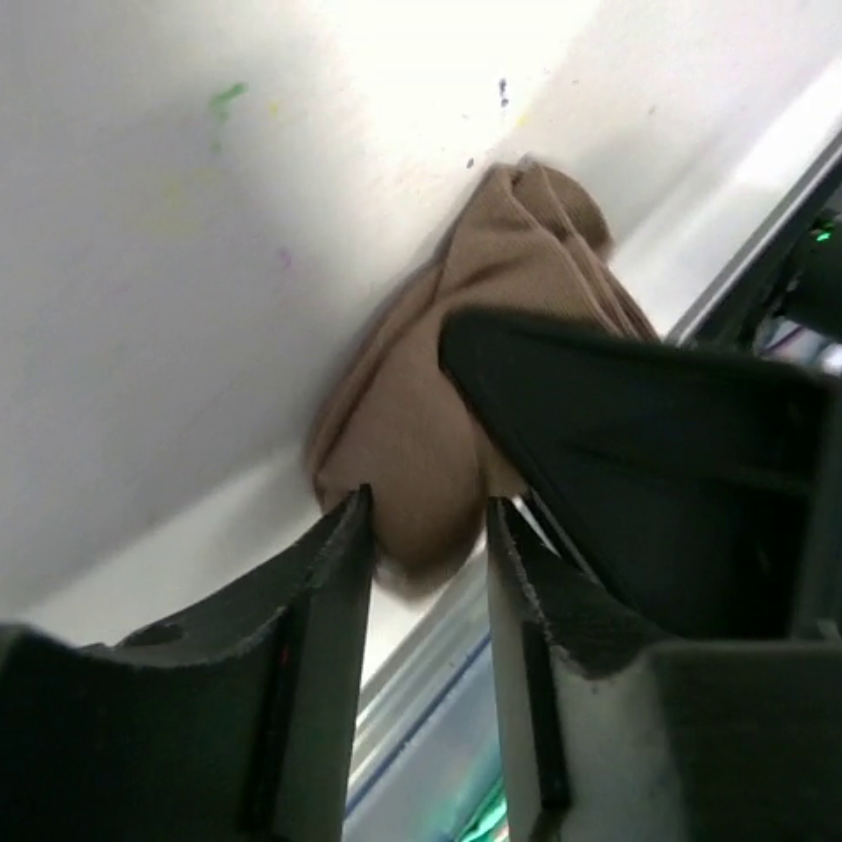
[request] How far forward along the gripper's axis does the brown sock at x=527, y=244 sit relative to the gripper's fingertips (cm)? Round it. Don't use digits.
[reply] five centimetres
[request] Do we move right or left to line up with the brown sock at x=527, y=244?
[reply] right
